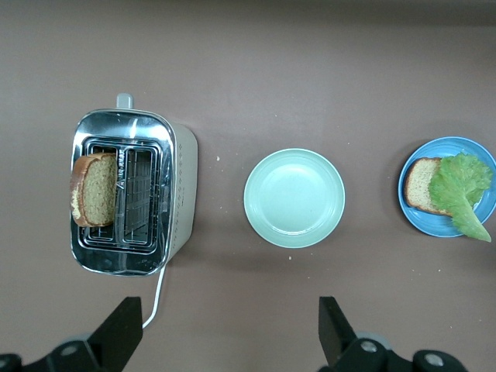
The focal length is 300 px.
shift to point the gripper at the toaster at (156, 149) (inches; count left and up as positive):
[5, 4]
fingertips to the bread slice at (94, 177) (inches):
13
forward end effector travel left to the toaster (inches):
11
